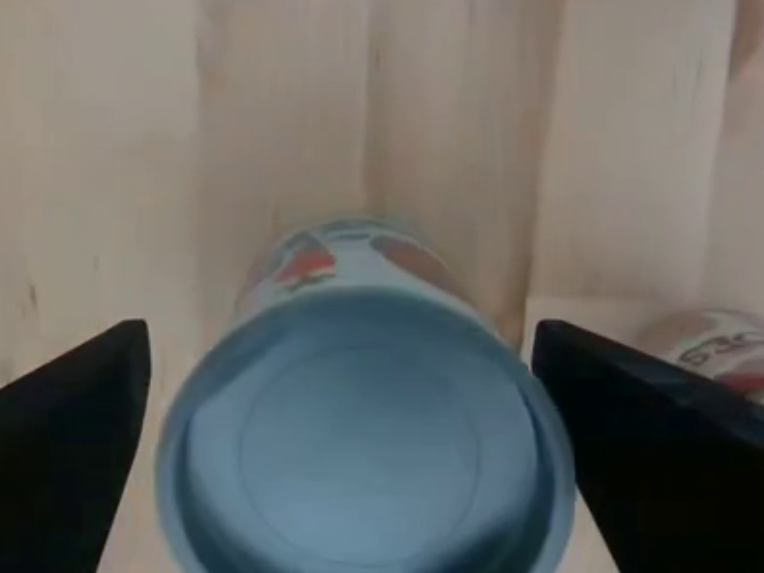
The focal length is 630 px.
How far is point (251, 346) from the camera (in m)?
0.093
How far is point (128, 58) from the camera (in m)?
0.171
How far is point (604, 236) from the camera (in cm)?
17.0
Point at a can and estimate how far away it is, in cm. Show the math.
Position in the image: (363, 460)
Edges: (178, 398), (546, 398)
Span in the image = 546 - 178 = 368 px
True span ≈ 5.5 cm
Distance = focal length * true span / span in the image = 630 * 5.5 / 368 = 9.4 cm
